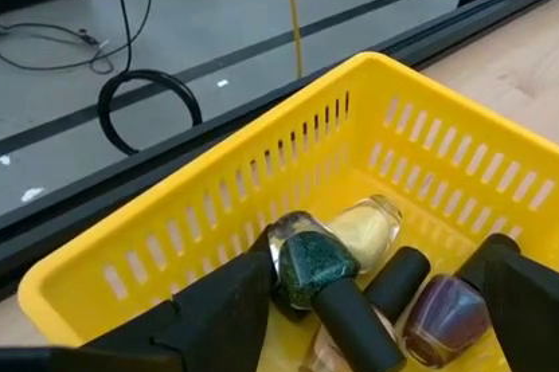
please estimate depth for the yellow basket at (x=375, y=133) 19.7 cm
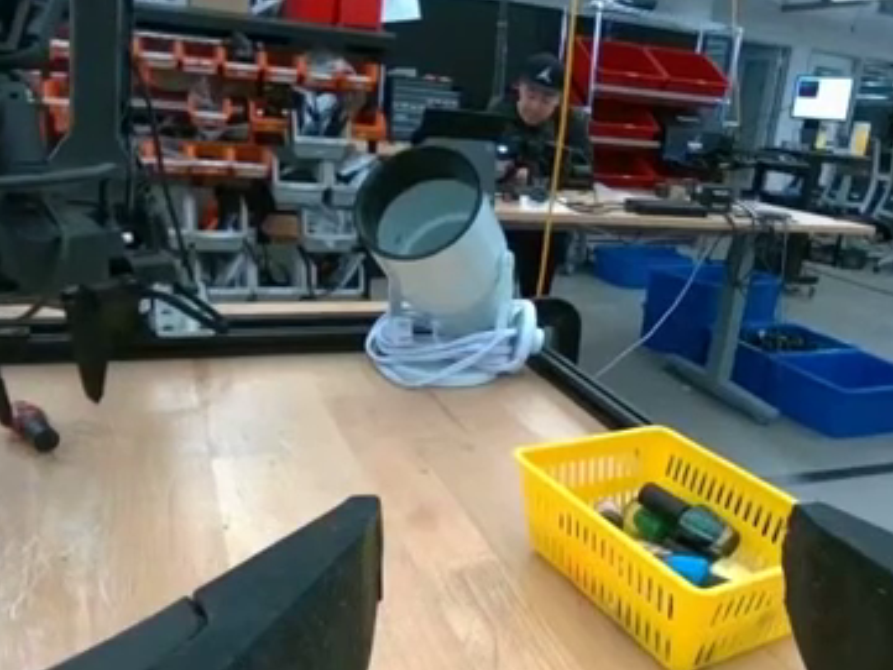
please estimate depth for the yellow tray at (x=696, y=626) 34.4 cm
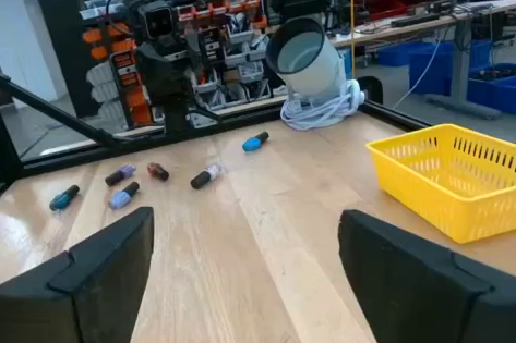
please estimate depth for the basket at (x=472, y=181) 39.3 cm
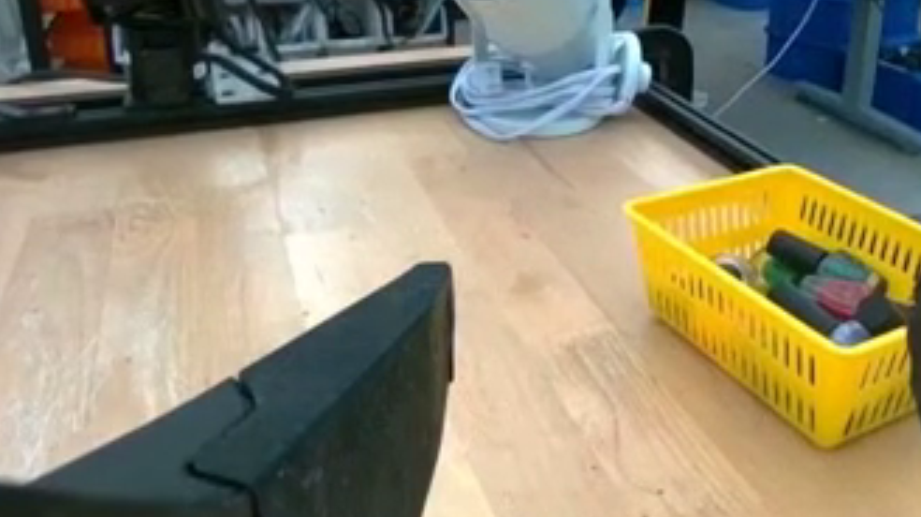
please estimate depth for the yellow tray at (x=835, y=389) 34.3 cm
